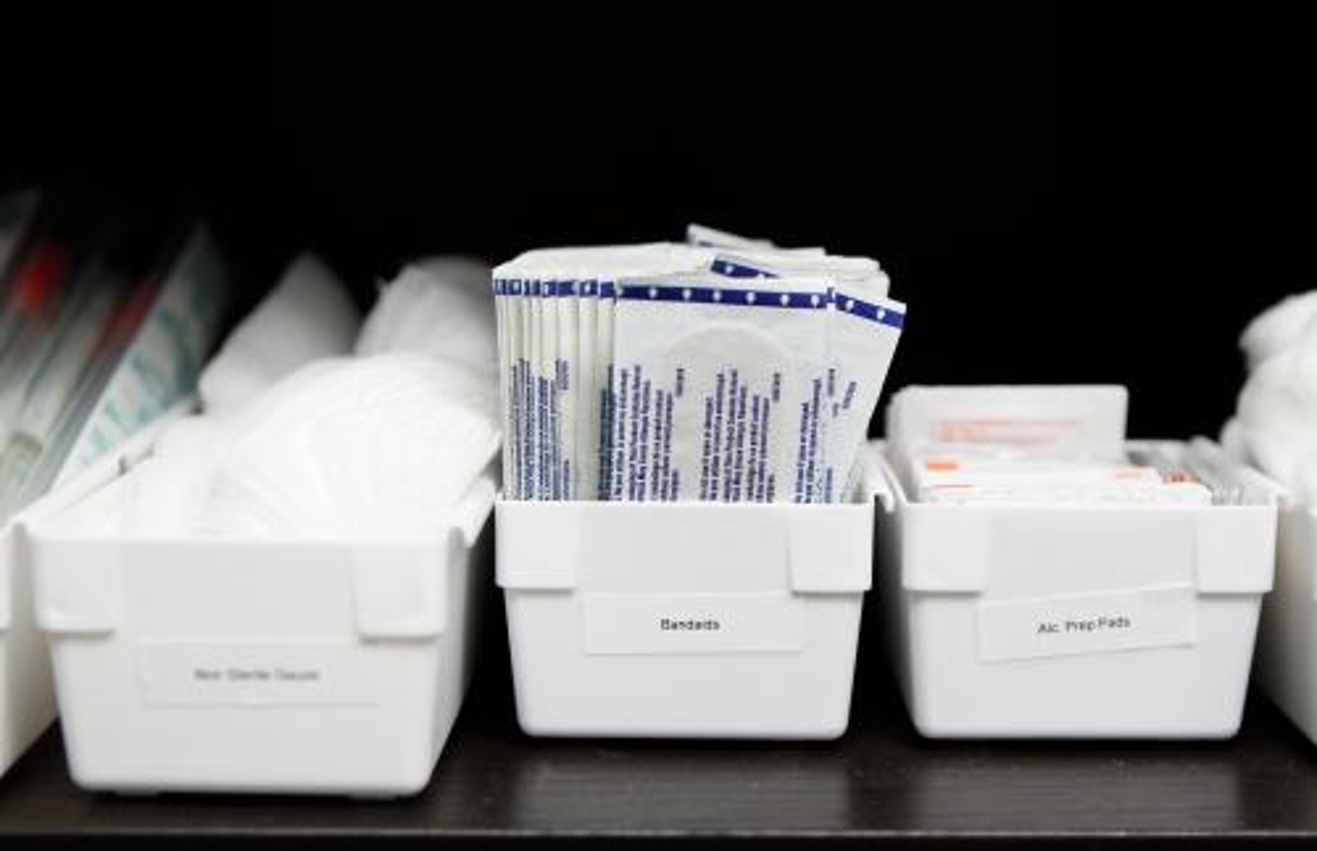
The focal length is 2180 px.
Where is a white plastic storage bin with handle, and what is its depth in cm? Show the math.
Location: (259, 652)
Opposite edges: (53, 652), (470, 657)
Apparent size = √((470 − 53)² + (657 − 652)²) = 417 px
True size ≈ 11.3 cm
Distance from the camera = focal length × true size ÷ apparent size = 2180 × 11.3 ÷ 417 = 59.1 cm
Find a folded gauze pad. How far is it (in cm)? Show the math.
Location: (354, 451)
Opposite edges: (206, 499), (493, 409)
Apparent size = √((493 − 206)² + (499 − 409)²) = 301 px
True size ≈ 8.7 cm
Distance from the camera = focal length × true size ÷ apparent size = 2180 × 8.7 ÷ 301 = 63.0 cm
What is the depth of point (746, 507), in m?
0.612
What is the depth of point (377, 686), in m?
0.594
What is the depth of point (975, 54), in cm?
79.4
